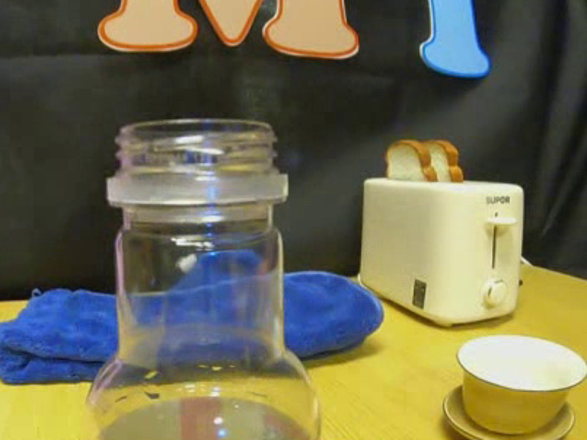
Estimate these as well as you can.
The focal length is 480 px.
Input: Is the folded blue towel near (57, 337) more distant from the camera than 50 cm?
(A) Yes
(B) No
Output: B
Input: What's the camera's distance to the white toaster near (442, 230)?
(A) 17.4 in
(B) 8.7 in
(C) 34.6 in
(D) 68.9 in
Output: A
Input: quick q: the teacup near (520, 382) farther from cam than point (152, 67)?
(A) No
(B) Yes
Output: A
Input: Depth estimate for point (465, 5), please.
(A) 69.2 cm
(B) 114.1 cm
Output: A
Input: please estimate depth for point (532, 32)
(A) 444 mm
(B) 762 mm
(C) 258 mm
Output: B
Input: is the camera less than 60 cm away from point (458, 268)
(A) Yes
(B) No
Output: A
